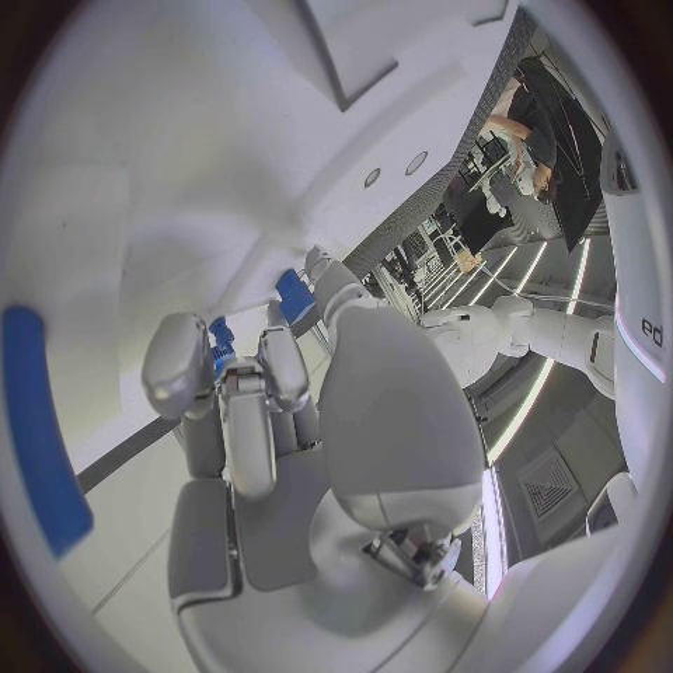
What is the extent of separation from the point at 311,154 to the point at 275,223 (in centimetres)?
3.2

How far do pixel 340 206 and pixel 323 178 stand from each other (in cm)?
3.4

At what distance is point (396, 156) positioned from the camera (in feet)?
0.317

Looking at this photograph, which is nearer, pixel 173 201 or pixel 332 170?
pixel 173 201

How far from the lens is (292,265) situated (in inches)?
5.39

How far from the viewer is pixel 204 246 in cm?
6.2

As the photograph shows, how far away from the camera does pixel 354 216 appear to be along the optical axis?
141 mm

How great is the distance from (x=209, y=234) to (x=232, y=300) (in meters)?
0.057

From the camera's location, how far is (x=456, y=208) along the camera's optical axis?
234.2cm

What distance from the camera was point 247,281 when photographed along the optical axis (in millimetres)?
108

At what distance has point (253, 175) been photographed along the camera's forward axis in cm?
5.4

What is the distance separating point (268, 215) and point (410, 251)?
0.729 metres

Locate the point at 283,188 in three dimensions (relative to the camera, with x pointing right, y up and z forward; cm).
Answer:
(-2.0, 5.0, 7.0)

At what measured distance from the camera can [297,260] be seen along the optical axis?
0.135 metres

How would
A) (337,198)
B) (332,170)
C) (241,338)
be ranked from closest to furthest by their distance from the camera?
(332,170), (337,198), (241,338)

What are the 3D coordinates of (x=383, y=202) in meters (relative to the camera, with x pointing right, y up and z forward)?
(0.049, 0.099, 0.155)

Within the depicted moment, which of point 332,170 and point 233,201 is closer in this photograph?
point 233,201

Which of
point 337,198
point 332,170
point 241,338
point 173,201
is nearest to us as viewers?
point 173,201

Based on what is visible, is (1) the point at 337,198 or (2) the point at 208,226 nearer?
(2) the point at 208,226

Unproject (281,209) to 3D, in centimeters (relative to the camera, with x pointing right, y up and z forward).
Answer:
(-2.3, 4.7, 8.0)

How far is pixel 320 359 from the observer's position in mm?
1383

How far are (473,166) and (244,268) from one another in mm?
3117

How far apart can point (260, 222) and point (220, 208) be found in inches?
0.90
